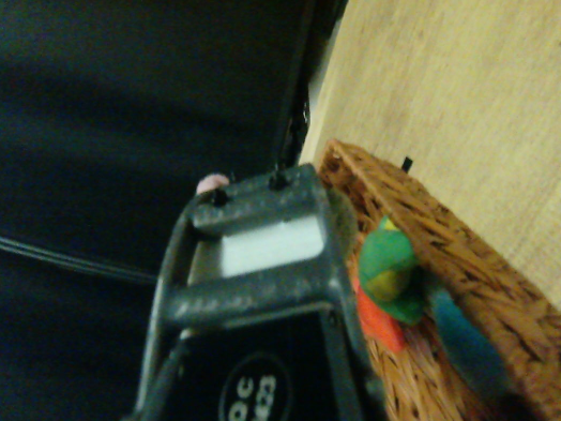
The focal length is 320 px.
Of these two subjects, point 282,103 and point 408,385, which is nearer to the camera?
point 408,385

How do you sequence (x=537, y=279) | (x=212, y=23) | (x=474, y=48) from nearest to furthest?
(x=537, y=279), (x=474, y=48), (x=212, y=23)

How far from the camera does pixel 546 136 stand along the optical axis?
18.7 cm

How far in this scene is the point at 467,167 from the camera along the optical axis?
24.4 centimetres

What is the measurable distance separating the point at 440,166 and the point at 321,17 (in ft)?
1.80

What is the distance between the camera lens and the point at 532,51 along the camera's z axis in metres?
0.20

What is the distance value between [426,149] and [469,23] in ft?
0.34

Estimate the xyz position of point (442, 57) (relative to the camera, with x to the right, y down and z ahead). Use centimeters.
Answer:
(14.4, -13.8, 29.4)

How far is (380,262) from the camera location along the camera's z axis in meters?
0.20

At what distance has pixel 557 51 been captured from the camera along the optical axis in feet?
0.61

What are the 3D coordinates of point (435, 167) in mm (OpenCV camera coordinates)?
(127, -36, 281)

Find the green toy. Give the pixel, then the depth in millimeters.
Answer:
[390, 271], 197 millimeters

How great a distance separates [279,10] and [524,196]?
629 millimetres

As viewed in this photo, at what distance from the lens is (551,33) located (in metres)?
0.19

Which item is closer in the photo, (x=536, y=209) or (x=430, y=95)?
(x=536, y=209)

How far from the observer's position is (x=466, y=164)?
24.6cm

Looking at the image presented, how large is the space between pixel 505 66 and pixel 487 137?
4.8cm

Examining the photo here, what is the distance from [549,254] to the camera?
17.6 cm
